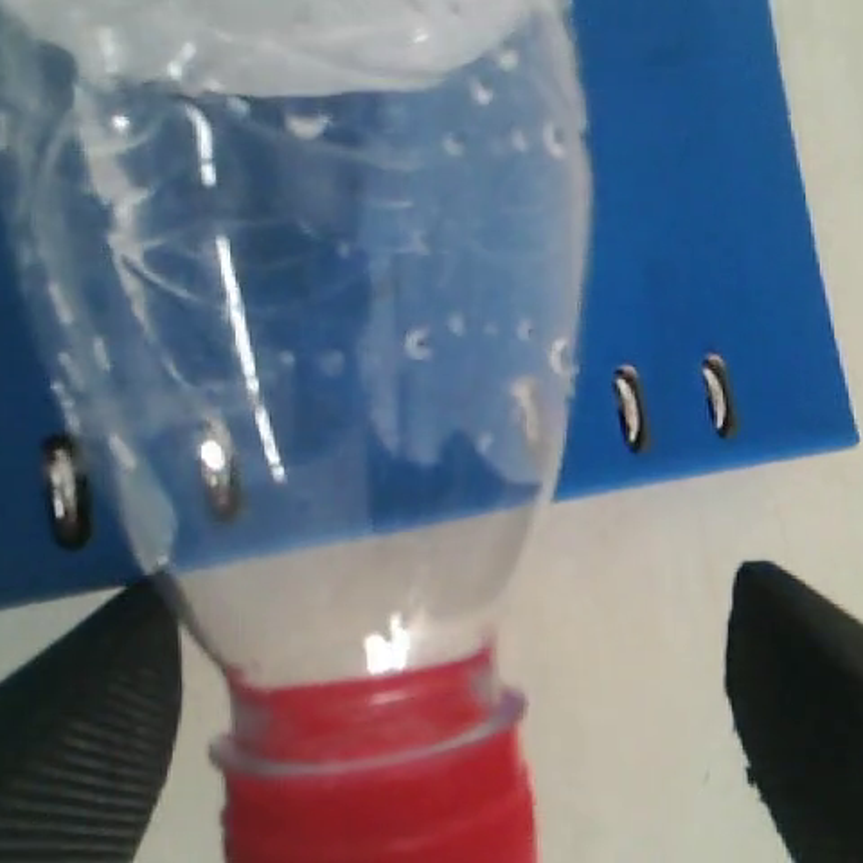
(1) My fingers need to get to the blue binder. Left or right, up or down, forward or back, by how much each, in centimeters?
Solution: Right: 4.7 cm; up: 3.6 cm; forward: 5.9 cm
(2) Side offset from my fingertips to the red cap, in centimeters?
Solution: Left: 0.6 cm
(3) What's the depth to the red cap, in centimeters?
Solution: Around 9.1 cm
